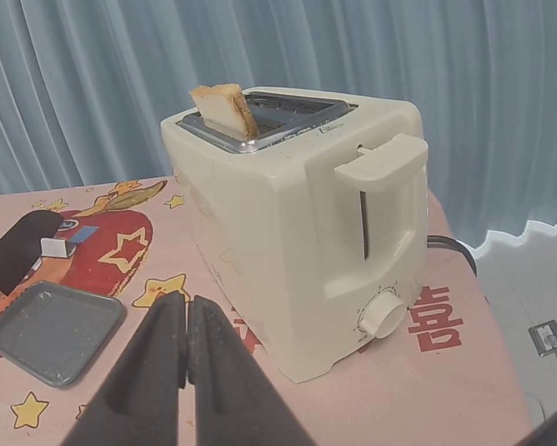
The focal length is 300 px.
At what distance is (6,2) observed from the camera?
2.137ft

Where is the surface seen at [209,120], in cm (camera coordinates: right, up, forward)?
(-5.0, 7.6, 21.3)

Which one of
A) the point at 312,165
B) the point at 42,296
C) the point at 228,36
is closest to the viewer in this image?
the point at 312,165

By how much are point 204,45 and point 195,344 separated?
0.976 metres

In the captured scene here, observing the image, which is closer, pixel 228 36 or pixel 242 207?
pixel 242 207

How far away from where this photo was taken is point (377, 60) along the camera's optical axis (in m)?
0.852

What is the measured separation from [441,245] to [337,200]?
7.42 inches

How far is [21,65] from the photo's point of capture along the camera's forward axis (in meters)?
0.829

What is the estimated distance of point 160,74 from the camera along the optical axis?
887mm

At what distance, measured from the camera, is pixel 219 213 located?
0.182m

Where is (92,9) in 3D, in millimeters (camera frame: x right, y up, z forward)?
(-647, 758, 759)

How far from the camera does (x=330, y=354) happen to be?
0.211 meters

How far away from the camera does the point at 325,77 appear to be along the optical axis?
2.880ft

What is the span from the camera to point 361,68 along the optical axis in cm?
87.6

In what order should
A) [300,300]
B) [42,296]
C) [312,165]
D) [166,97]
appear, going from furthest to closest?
[166,97], [42,296], [300,300], [312,165]

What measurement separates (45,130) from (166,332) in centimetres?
139.3

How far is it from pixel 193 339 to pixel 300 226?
0.279 ft

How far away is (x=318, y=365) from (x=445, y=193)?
1.125 m

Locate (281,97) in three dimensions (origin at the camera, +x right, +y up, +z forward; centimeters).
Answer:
(0.6, 10.3, 24.1)

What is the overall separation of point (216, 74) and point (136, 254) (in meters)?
0.739

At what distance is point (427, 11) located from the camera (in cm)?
75.5

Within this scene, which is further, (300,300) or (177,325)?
(300,300)

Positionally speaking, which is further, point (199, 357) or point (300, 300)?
point (300, 300)
